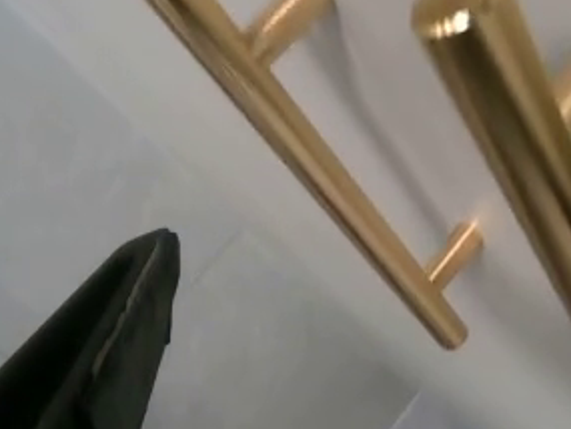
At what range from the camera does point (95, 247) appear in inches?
21.89

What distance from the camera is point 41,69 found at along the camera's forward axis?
19.51 inches

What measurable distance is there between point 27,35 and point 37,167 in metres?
0.093

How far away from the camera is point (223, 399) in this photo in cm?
66.5

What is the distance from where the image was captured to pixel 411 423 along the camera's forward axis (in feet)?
2.703

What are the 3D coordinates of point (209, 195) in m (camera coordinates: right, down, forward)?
(-0.063, -0.016, 0.587)

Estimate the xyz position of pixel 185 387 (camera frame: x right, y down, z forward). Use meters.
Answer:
(-0.094, 0.168, 0.638)

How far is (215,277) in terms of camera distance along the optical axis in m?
0.617

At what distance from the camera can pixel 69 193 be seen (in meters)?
0.532

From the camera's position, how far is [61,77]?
50.3cm

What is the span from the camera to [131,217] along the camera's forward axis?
0.561 meters

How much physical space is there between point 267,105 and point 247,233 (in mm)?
478

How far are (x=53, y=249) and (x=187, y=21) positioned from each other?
43.9 cm

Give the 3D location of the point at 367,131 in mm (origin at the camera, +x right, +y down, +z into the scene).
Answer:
(27, -27, 214)

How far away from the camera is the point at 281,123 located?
149mm

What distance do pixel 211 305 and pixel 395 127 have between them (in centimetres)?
45.2

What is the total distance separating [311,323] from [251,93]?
56.5cm
